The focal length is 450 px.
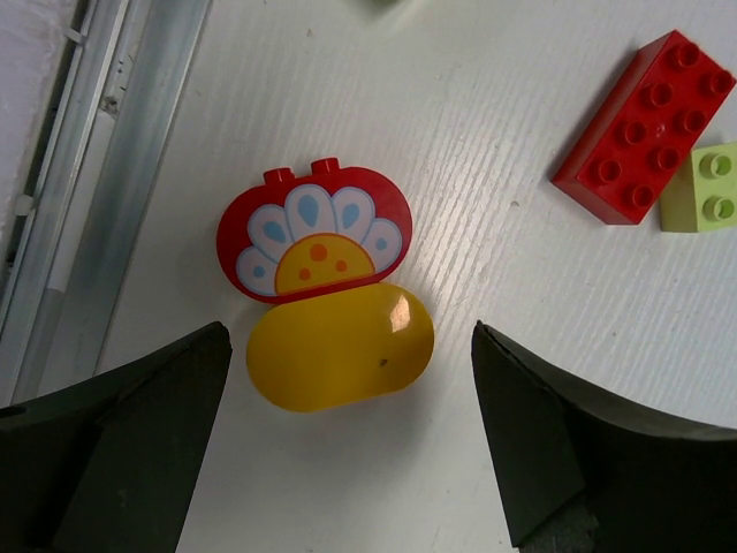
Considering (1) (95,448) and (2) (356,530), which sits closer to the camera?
(1) (95,448)

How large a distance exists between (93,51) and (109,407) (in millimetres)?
143

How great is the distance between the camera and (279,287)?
5.76 inches

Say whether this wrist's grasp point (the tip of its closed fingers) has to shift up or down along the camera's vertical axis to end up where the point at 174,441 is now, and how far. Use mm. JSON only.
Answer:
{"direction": "down", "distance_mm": 22}

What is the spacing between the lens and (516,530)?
10.7cm

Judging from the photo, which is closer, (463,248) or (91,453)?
(91,453)

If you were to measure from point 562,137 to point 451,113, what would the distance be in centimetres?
4.6

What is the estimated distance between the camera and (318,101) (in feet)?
0.56

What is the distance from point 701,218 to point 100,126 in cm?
22.7

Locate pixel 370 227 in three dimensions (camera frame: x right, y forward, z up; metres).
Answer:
(0.000, 0.146, 0.018)

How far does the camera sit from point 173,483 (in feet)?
0.35

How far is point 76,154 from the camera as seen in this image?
16.4 centimetres

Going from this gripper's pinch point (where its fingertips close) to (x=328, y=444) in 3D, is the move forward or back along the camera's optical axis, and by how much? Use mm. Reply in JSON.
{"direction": "forward", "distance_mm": 38}

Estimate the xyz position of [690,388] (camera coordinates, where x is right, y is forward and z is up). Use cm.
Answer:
(14.3, 19.9, -4.7)

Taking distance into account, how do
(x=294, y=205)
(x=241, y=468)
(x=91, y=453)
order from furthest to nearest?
(x=241, y=468)
(x=294, y=205)
(x=91, y=453)

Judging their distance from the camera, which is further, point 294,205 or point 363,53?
point 363,53

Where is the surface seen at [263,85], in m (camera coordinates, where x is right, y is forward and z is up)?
(-0.039, 0.167, 0.074)

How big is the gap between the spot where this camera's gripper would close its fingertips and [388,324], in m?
0.01

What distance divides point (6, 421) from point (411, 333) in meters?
0.11

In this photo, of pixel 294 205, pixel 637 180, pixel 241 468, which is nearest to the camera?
pixel 294 205

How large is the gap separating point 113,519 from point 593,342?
18.1 cm

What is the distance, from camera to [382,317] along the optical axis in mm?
150

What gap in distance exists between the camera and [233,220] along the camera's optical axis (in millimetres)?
143

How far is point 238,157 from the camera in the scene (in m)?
0.17

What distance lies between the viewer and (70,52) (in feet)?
0.53

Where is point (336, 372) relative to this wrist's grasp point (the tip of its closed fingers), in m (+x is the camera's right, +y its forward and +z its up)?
(-0.004, 0.001, -0.013)

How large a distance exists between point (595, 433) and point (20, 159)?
19.4 centimetres
